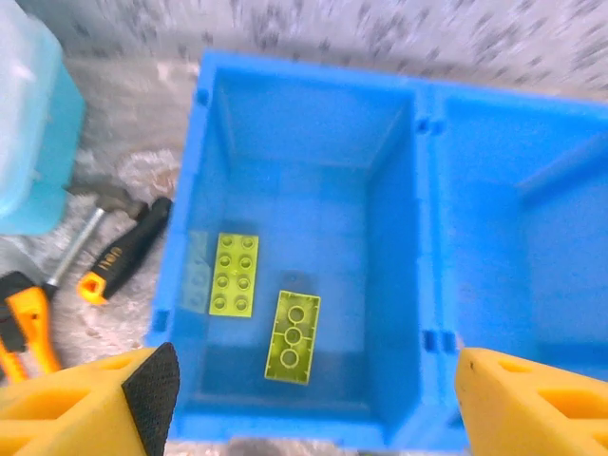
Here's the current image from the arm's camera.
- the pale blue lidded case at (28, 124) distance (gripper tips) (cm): 26.6
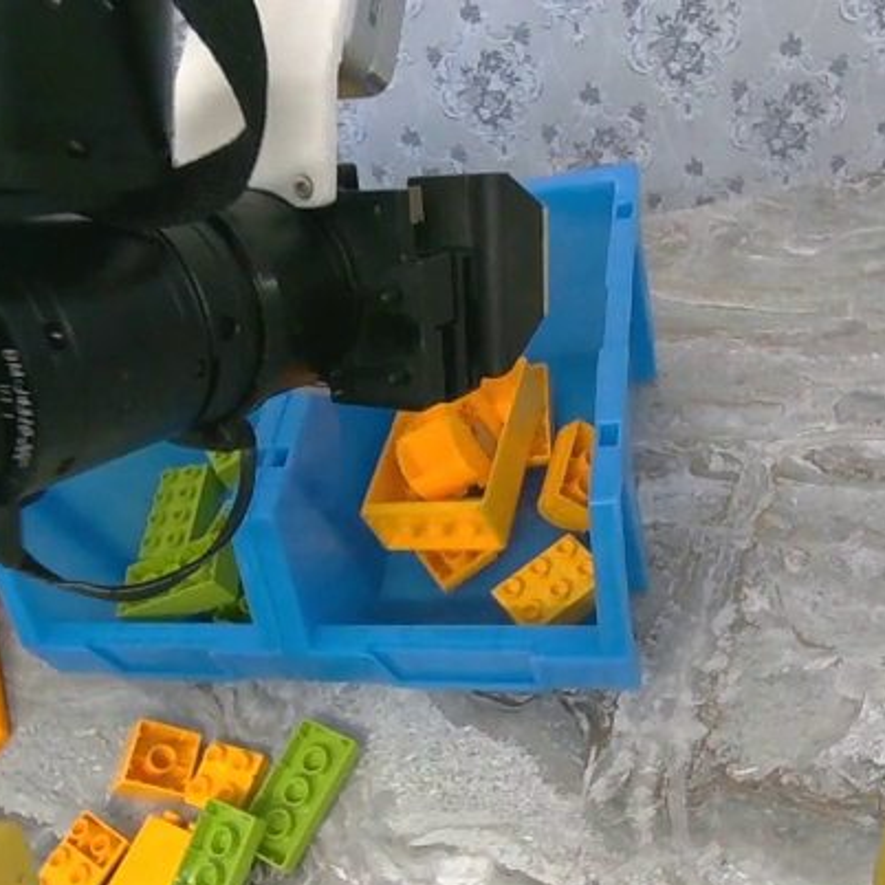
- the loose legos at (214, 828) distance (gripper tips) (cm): 32.4
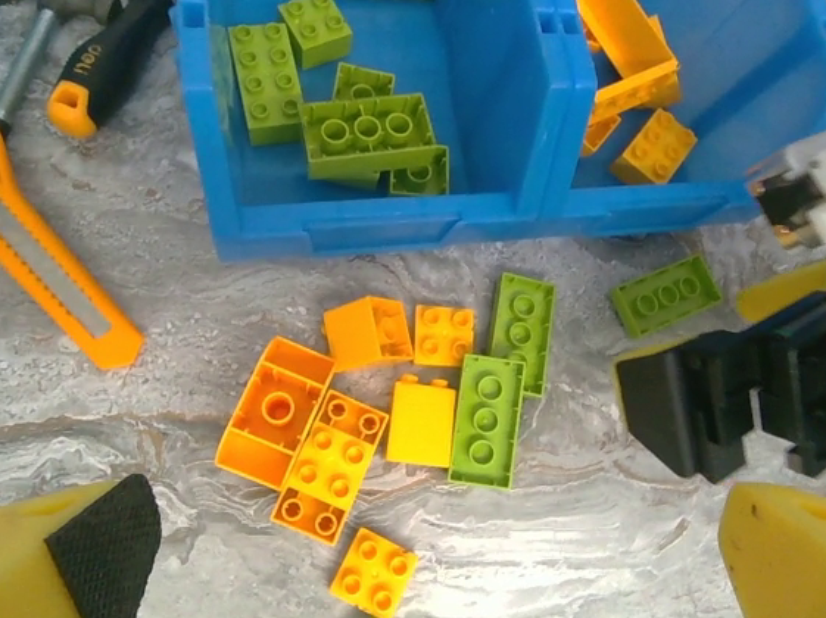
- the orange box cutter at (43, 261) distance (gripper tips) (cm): 25.8
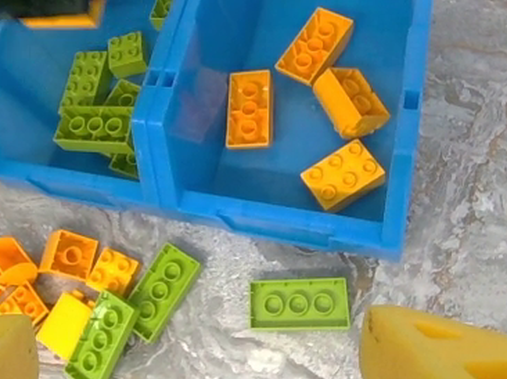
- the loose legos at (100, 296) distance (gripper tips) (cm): 30.6
